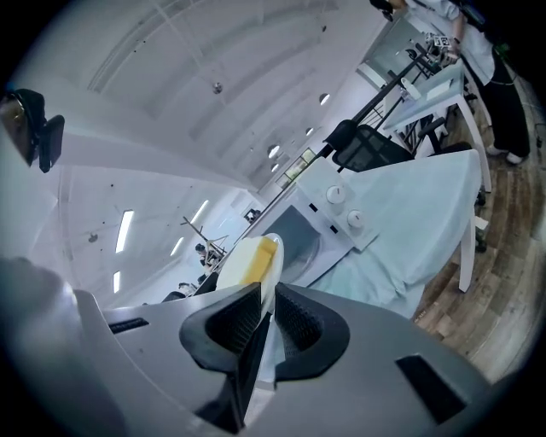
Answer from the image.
Input: How far from the camera would you say the spot at (350, 210) is? Roughly is fine.
Output: 27 cm
Input: The plate at (273, 269) — depth? Roughly is fine.
Output: 12 cm
Input: How far into the scene is the spot at (172, 157), counting from the camera? Roughly is fine.
Output: 117 cm
Input: Estimate depth: the spot at (381, 264). Roughly is fine.
Output: 22 cm
Input: Please determine how far apart the spot at (172, 157) and the plate at (273, 269) are. Roughly is fine.
Output: 170 cm
Input: Measure the spot at (336, 206) to the spot at (381, 264), straight line. Roughly is fine.
Output: 16 cm
Input: What distance separates the spot at (246, 307) from the camera? Roughly is fine.
Output: 8 cm
